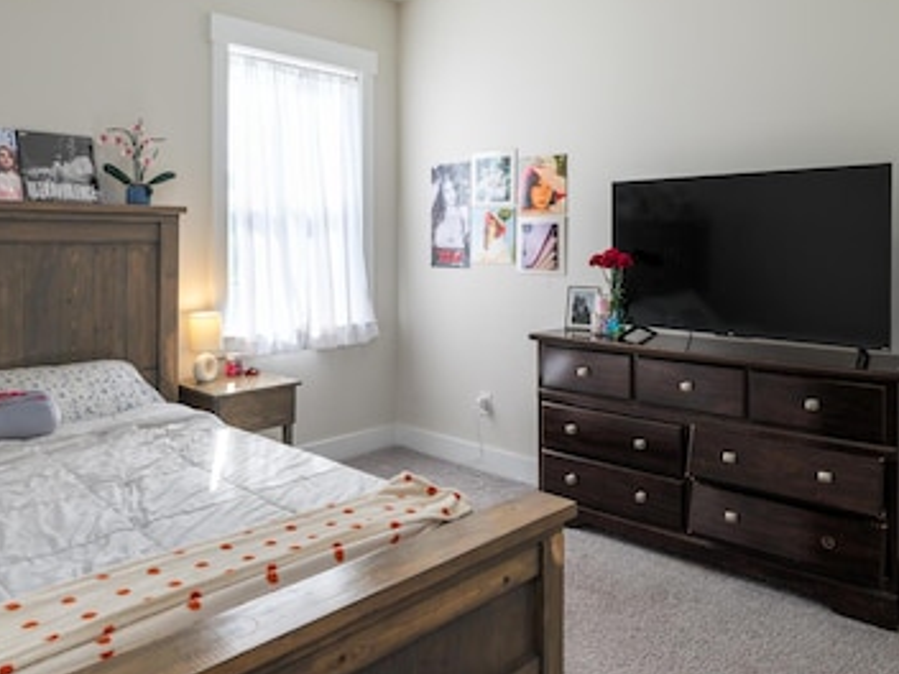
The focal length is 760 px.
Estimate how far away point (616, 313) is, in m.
3.36
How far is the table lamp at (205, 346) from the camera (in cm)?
364.1
